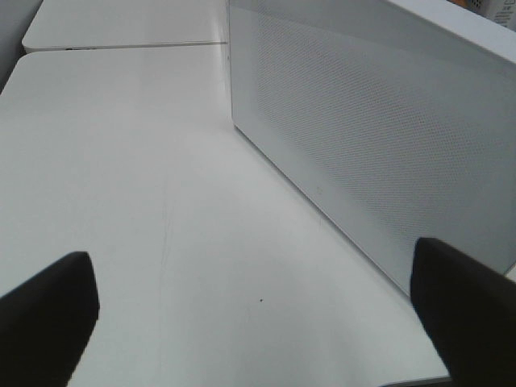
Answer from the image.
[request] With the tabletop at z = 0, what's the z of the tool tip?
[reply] about 0.249m
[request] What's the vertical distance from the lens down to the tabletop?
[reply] about 0.359m
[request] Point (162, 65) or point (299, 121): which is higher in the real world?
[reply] point (299, 121)
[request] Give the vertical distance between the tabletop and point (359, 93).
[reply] about 0.174m
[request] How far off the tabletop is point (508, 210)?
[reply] about 0.166m
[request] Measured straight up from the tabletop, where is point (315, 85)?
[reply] about 0.154m
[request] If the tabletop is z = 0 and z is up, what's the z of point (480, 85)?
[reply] about 0.229m
